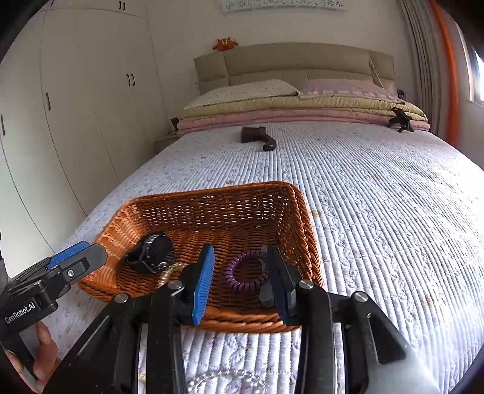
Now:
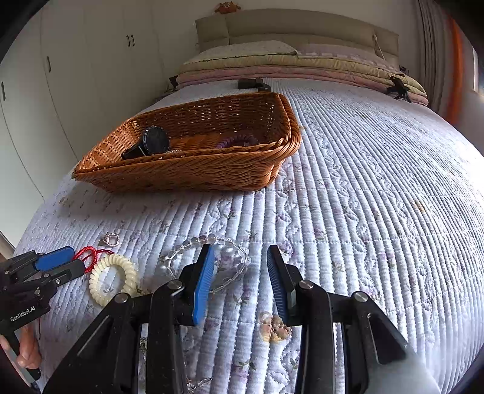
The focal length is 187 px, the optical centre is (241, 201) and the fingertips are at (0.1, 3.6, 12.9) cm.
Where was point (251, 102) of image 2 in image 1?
[262, 195]
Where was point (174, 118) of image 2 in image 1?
[178, 210]
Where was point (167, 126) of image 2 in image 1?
[170, 218]
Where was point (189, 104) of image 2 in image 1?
[192, 193]
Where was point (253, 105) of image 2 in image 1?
[264, 198]
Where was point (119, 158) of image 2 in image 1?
[122, 253]
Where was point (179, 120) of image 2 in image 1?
[182, 213]
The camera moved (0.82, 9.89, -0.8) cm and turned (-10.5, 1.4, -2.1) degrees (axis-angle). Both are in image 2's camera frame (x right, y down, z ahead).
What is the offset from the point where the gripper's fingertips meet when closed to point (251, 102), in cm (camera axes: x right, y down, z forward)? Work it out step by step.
Match in image 1: (262, 195)
Lens distortion: too large to triangulate
Depth by eye ≈ 25.8 cm
Right of the camera ≈ 1.5 cm
Down from the camera ≈ -15.3 cm
Offset = (right, down, depth) - fingertips = (1.5, -15.3, 25.8) - (0.1, 3.6, 12.9) = (1.4, -18.9, 12.9) cm
Between the fingers? no
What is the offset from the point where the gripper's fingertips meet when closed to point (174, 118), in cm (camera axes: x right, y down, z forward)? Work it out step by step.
Match in image 1: (178, 210)
Lens distortion: too large to triangulate
Depth by eye ≈ 28.4 cm
Right of the camera ≈ -11.5 cm
Down from the camera ≈ -14.2 cm
Offset = (right, down, depth) - fingertips = (-11.5, -14.2, 28.4) - (0.1, 3.6, 12.9) = (-11.6, -17.8, 15.5) cm
Between the fingers? no
